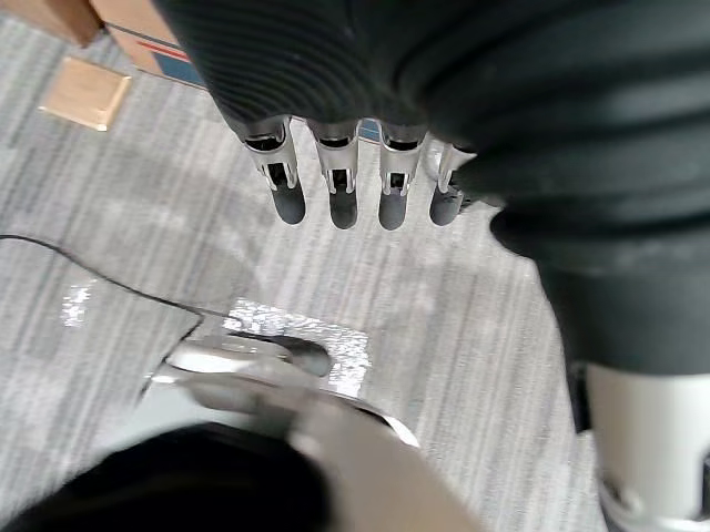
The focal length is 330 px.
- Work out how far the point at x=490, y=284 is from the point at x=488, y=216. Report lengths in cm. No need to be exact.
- about 13 cm
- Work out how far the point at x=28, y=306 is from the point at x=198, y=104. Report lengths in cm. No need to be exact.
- about 41 cm
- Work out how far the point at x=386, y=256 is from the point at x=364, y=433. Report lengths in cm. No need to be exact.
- about 46 cm
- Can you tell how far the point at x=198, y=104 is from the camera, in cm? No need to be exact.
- about 56 cm
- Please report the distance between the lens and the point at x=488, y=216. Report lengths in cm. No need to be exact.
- about 63 cm
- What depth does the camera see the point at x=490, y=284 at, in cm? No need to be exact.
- about 62 cm
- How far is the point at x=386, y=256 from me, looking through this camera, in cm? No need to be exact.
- about 59 cm
